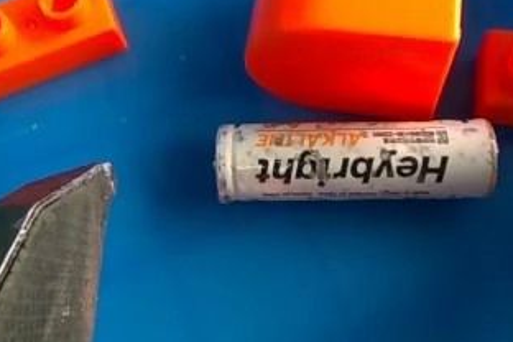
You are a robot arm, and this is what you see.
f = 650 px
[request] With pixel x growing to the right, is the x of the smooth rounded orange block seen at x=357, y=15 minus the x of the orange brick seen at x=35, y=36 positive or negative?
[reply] positive
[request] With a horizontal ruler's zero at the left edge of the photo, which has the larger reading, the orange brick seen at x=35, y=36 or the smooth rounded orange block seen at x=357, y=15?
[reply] the smooth rounded orange block
